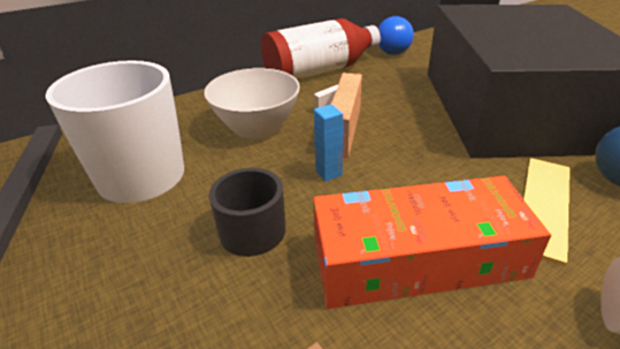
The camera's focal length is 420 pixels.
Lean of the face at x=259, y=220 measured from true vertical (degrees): 0
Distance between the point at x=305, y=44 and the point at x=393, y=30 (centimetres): 14
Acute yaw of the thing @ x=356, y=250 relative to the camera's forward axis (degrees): 85
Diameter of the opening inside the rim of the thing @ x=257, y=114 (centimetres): 9
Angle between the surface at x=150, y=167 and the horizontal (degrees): 85
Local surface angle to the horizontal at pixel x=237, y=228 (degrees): 89
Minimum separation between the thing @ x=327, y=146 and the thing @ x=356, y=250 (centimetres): 7
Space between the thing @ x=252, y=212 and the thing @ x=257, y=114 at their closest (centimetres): 8
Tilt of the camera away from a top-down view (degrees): 52
